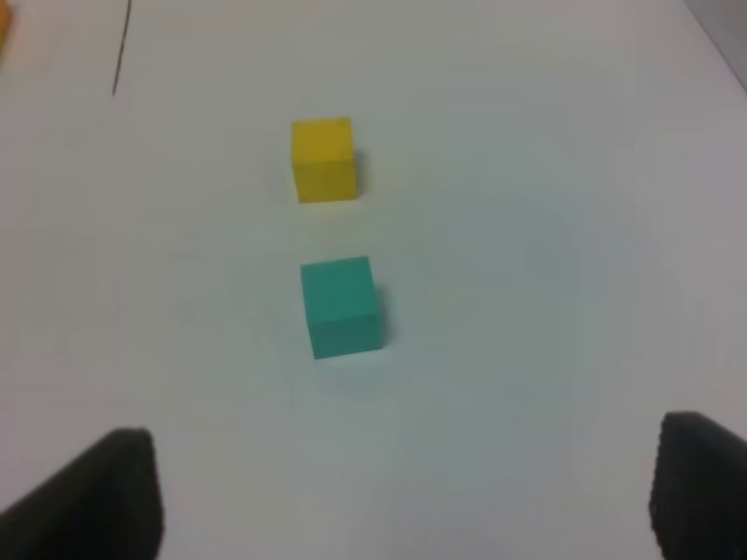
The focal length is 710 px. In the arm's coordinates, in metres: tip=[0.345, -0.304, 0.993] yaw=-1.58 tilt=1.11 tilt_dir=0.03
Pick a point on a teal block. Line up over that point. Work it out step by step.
Teal block: at (343, 312)
Where the gripper would land: below the picture
Gap right in the picture ≈ -0.026 m
Gap up in the picture ≈ 0.183 m
Picture right, in the arm's axes = (cos(yaw), sin(yaw)) = (cos(-1.58), sin(-1.58)) = (-0.009, -1.000)
Picture up, in the arm's axes = (-sin(yaw), cos(yaw)) = (1.000, -0.009)
Move = gap right × picture right + gap up × picture up = -0.026 × (-0.009, -1.000) + 0.183 × (1.000, -0.009) = (0.183, 0.024) m
Goal = tip + move = (0.345, -0.304) + (0.183, 0.024) = (0.528, -0.280) m
Length of the move = √(0.183² + 0.024²) = 0.185 m
Lined up before moving (within 0.02 m)? 0.185 ≥ 0.02, so no
